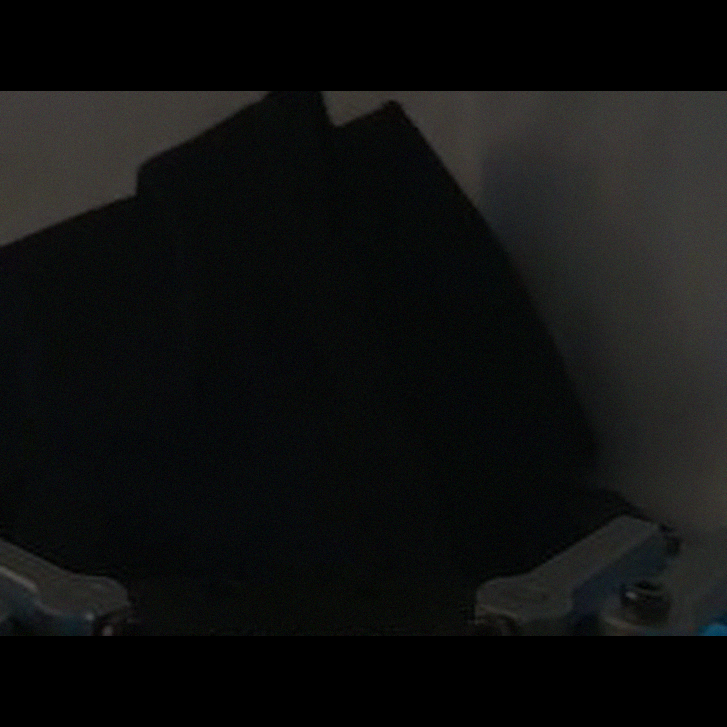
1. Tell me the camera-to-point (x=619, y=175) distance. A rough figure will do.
8 inches.
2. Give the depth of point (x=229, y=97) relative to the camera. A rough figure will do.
12 inches.
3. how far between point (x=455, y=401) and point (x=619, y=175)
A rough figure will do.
2 inches.
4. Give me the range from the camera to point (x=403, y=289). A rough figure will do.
8 inches.
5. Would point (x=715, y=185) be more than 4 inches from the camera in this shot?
Yes.
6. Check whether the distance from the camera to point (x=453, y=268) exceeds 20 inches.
No.
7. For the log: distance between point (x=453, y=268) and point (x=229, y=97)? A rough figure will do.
5 inches.
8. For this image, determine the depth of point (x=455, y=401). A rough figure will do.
8 inches.
